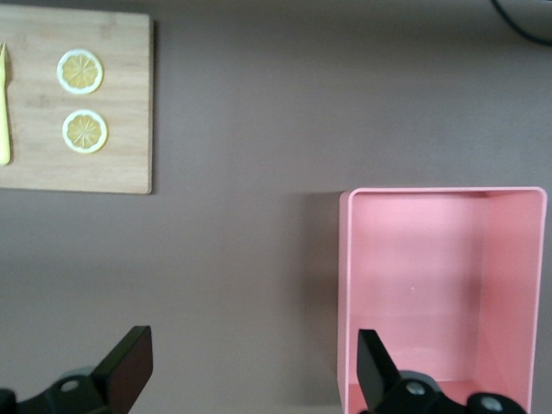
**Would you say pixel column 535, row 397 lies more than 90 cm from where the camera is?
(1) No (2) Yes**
1

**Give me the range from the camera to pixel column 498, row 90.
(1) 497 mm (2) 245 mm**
1

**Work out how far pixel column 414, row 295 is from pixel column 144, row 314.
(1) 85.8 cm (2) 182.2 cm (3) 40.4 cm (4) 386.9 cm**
3

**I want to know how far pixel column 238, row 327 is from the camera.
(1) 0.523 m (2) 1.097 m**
1

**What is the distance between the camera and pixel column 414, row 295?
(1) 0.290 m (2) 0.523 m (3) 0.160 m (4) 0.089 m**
2

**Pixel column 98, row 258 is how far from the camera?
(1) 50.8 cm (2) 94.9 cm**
1

